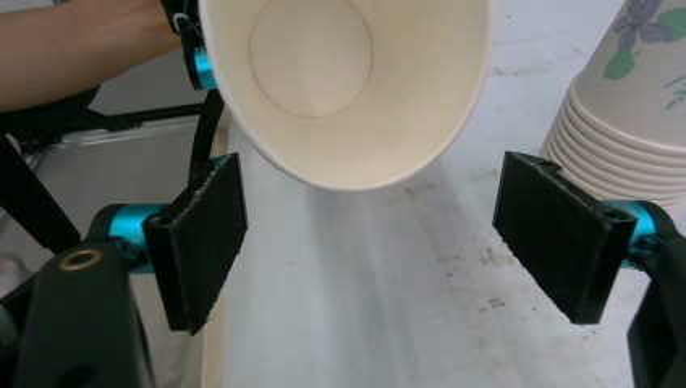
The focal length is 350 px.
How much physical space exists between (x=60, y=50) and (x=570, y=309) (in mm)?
376

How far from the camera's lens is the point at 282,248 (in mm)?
244

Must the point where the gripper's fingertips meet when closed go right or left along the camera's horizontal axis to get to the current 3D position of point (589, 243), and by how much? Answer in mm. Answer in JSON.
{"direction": "right", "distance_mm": 41}

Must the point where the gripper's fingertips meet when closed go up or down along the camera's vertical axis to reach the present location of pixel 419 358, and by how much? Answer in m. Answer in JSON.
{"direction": "down", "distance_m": 0.083}

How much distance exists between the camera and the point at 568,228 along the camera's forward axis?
0.077m

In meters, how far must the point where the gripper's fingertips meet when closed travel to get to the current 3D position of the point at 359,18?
0.078

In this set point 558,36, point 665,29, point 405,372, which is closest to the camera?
point 665,29

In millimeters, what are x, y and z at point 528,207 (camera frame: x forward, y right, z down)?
(92, 49, 4)

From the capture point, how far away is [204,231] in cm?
8.0

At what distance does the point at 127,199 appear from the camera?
1109mm

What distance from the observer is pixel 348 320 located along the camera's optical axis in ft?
0.680

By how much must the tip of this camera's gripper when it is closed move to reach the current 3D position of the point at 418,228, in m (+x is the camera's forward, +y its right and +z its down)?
(0.133, 0.044, 0.018)

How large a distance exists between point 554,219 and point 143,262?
9.2 centimetres

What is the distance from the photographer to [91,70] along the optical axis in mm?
297

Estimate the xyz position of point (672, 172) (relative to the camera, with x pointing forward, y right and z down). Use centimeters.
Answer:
(14.9, 14.0, -0.9)

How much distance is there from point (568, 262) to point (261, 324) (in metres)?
0.177

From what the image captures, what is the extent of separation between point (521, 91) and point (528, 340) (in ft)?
0.796

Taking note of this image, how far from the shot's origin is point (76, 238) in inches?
20.81

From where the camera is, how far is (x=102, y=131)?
1.371 meters

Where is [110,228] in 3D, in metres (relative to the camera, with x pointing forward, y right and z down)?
(0.078, -0.051, 0.008)

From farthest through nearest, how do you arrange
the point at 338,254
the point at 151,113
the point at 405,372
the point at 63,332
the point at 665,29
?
the point at 151,113 > the point at 338,254 > the point at 405,372 > the point at 665,29 > the point at 63,332

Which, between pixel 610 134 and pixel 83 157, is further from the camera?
pixel 83 157

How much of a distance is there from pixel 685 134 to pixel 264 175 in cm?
25.3

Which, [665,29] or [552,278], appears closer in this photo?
[552,278]

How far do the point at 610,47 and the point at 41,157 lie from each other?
1.687 meters

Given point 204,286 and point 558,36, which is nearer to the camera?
point 204,286

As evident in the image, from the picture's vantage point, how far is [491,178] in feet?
0.884
